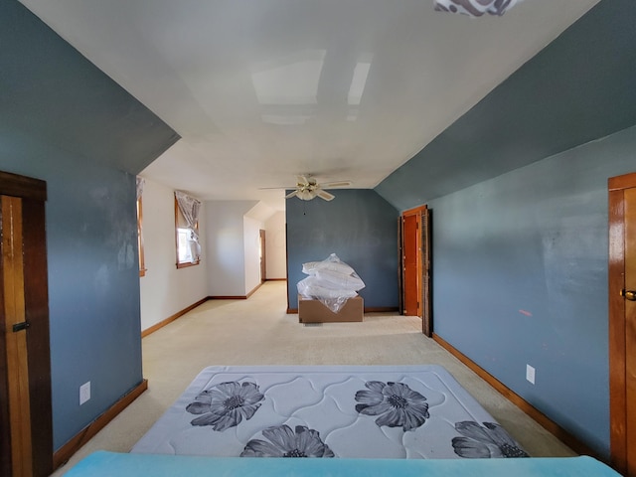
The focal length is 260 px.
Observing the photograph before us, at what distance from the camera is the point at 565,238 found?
1743 mm

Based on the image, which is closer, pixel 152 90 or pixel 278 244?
pixel 152 90

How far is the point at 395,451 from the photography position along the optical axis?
122cm

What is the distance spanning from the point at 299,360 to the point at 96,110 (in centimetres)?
282

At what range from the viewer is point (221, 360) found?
3008mm

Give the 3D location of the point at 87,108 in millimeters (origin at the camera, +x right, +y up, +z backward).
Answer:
(-1392, 785, -1580)

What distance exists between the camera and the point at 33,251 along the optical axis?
4.90 ft

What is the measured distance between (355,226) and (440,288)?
6.66 ft

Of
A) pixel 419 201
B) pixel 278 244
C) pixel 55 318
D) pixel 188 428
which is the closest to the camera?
pixel 188 428

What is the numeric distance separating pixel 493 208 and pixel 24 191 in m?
3.41

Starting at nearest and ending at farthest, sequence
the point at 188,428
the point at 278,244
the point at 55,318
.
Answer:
the point at 188,428 → the point at 55,318 → the point at 278,244

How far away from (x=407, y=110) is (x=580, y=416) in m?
2.30

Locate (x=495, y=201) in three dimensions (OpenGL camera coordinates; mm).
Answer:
(1647, 346, -2424)

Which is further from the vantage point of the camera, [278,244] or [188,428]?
[278,244]

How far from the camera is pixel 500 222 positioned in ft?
7.73

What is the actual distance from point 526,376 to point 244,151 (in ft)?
10.6

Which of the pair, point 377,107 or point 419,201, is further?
point 419,201

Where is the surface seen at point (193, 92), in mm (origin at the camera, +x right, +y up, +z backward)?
(-793, 926, -1661)

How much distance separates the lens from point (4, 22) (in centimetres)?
103

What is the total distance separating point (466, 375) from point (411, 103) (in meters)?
2.57

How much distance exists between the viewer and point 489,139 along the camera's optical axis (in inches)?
80.0

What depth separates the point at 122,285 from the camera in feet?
7.28

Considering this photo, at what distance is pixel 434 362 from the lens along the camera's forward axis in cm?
291
